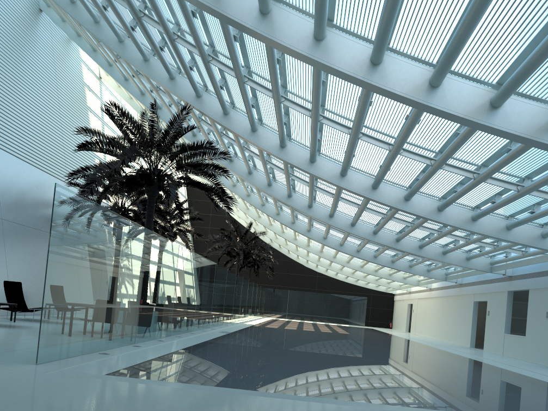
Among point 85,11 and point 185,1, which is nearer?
point 185,1

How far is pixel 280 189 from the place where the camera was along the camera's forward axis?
791 inches

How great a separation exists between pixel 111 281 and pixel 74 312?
1469mm

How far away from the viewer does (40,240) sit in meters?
18.3

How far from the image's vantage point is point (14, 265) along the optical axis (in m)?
16.3

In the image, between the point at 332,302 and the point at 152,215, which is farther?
the point at 332,302

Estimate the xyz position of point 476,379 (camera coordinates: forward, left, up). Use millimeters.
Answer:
(10022, -4513, -3809)

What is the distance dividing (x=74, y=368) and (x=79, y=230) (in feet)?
7.40

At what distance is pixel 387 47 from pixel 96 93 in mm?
22754

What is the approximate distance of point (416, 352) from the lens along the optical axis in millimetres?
16356

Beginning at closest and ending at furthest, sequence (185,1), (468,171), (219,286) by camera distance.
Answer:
1. (185,1)
2. (468,171)
3. (219,286)

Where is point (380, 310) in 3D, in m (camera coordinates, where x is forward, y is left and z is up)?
(42.71, -9.78, -9.53)

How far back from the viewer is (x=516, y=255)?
1660 cm

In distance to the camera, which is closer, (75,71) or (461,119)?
(461,119)

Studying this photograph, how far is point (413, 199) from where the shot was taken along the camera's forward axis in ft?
44.3

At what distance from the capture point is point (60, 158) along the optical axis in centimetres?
2141

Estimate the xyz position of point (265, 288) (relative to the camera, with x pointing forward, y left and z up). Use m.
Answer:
(42.52, 0.79, -7.51)

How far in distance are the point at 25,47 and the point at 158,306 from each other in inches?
552

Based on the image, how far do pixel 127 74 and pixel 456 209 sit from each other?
44.3ft

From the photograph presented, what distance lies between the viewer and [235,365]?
8748 mm

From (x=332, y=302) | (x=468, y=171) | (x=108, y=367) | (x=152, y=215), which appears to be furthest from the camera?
(x=332, y=302)

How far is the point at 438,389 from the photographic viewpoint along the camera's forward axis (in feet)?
26.1

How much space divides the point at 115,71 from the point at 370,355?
16127mm
